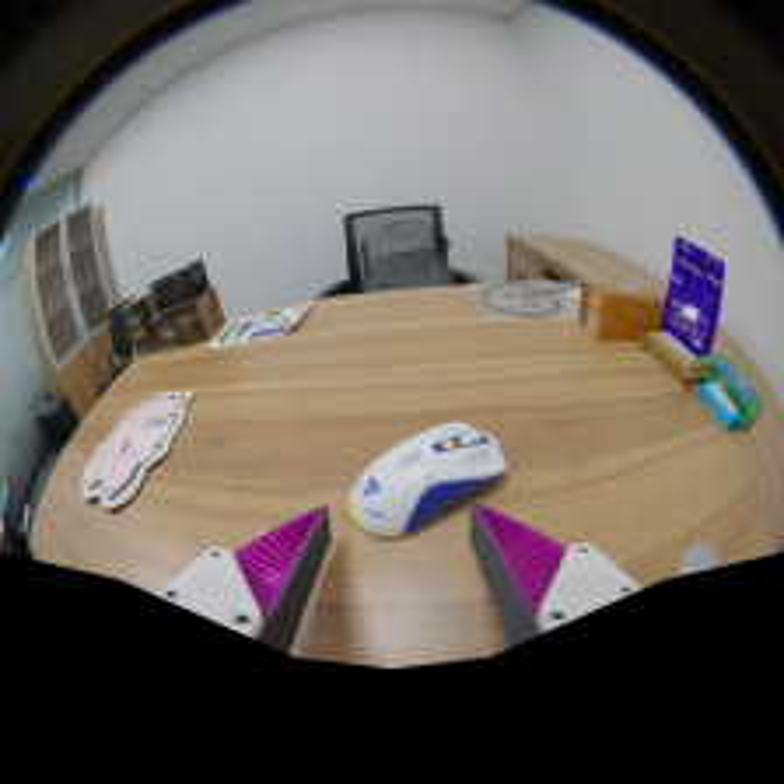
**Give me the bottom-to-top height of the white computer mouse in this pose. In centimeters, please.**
approximately 3.5cm

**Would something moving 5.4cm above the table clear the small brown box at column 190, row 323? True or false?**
false

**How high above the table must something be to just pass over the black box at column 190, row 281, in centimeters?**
approximately 15.5cm

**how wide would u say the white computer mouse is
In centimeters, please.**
approximately 5.9cm

